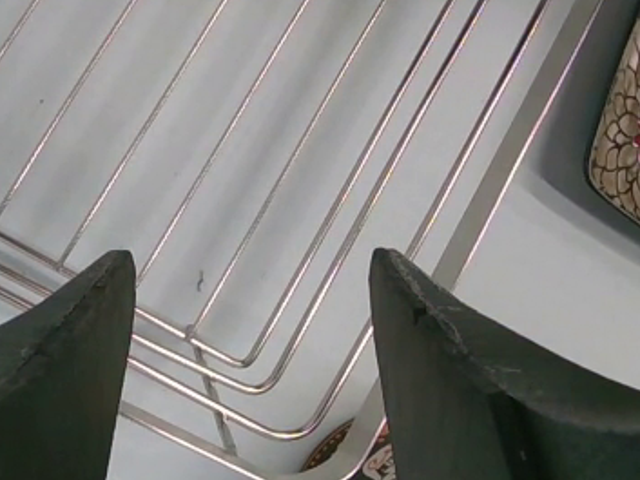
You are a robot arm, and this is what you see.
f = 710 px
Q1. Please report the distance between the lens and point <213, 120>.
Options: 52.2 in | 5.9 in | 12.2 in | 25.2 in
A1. 12.2 in

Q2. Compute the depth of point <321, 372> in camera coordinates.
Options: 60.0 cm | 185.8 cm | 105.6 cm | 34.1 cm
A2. 34.1 cm

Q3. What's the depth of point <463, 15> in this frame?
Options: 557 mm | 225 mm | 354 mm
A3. 354 mm

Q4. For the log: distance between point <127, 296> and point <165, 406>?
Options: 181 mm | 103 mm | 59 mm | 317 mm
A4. 181 mm

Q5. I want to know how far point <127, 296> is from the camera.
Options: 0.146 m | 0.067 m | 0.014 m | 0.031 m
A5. 0.146 m

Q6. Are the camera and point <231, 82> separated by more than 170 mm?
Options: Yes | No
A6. Yes

